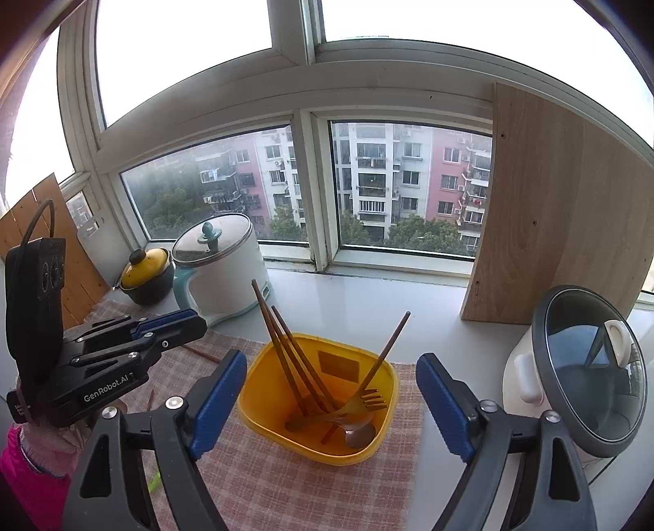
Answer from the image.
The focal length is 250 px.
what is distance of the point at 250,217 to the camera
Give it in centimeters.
Around 58 cm.
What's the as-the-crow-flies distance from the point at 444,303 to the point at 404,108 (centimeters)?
Around 36 cm.
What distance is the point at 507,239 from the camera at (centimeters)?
Around 32 cm.
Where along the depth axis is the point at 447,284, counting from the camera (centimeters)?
Around 49 cm.
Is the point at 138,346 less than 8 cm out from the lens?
No.
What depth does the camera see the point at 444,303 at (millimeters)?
Around 459 mm.
